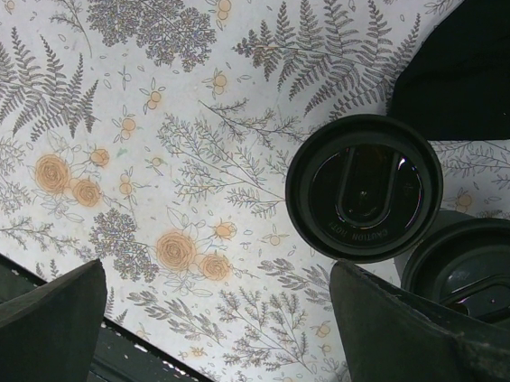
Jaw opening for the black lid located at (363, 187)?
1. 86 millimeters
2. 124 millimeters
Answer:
1.
